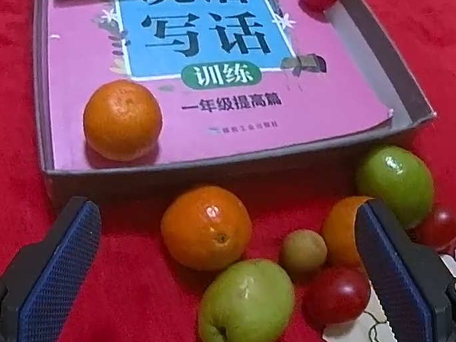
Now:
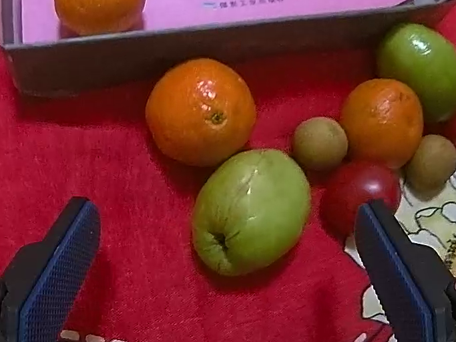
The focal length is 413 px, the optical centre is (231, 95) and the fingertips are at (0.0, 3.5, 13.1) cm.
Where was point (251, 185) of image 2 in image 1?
[248, 289]
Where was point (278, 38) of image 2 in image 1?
[273, 164]
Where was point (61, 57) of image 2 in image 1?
[93, 182]
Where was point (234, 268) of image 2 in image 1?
out of view
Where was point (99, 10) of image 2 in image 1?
[124, 141]
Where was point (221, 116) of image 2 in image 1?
[225, 237]
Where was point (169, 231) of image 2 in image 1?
[179, 324]
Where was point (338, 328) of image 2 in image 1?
out of view
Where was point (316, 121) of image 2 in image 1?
[302, 233]
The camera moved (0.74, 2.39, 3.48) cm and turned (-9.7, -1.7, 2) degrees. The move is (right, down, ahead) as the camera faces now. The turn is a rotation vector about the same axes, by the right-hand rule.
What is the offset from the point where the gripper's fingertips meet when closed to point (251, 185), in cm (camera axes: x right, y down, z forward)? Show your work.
Same point in image 1: (248, 289)
Lens distortion: too large to triangulate
Depth ≈ 13.4 cm
Right of the camera = (x − centre x) × depth ÷ focal length = (251 − 231) × 13.4 ÷ 413 = 0.6 cm
Down from the camera = (y − centre y) × depth ÷ focal length = (185 − 95) × 13.4 ÷ 413 = 2.9 cm
From the fingertips = (right, down, depth) − fingertips = (0.6, 2.9, 13.4) − (0.0, 3.5, 13.1) = (0.6, -0.6, 0.3) cm
Would the fingertips close on that exact spot? yes
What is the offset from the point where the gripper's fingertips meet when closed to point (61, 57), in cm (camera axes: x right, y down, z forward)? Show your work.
Same point in image 1: (93, 182)
Lens distortion: too large to triangulate
Depth ≈ 13.7 cm
Right of the camera ≈ -6.0 cm
Down from the camera ≈ -1.3 cm
From the fingertips = (right, down, depth) − fingertips = (-6.0, -1.3, 13.7) − (0.0, 3.5, 13.1) = (-6.0, -4.8, 0.6) cm
Would the fingertips close on that exact spot? no
